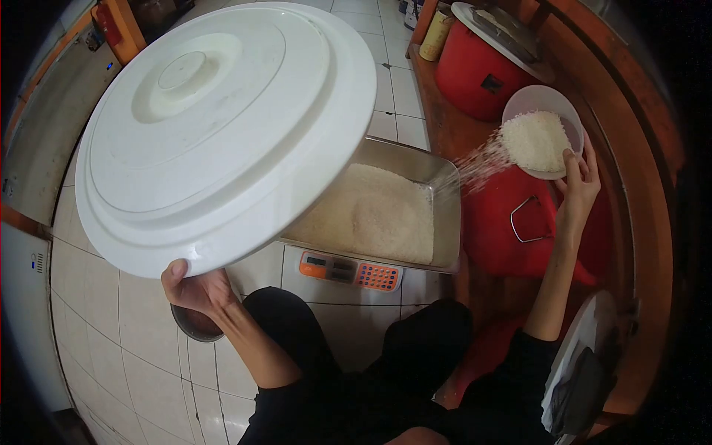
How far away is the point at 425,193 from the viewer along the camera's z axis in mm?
704

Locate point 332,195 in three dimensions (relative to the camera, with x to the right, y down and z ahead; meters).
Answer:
(-0.028, -0.068, 0.591)

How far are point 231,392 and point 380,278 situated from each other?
0.673 meters

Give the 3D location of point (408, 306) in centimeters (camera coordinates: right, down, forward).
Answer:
(22.4, 29.1, 71.8)

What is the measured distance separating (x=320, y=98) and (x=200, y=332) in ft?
2.336

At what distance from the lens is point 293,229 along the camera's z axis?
580 millimetres

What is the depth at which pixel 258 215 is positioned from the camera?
7.61 inches

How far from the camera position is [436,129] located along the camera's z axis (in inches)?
32.47

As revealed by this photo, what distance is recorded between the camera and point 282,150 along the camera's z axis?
19.5 centimetres

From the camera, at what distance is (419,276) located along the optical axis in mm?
760

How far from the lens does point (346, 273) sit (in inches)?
26.31

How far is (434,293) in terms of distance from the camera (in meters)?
0.739

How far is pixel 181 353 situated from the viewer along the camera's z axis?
1.865 feet

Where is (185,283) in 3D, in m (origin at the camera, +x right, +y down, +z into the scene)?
(-0.164, 0.064, 0.189)

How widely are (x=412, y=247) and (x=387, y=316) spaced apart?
26.3cm

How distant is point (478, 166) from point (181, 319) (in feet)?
2.796

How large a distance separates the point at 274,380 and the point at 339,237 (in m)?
0.362
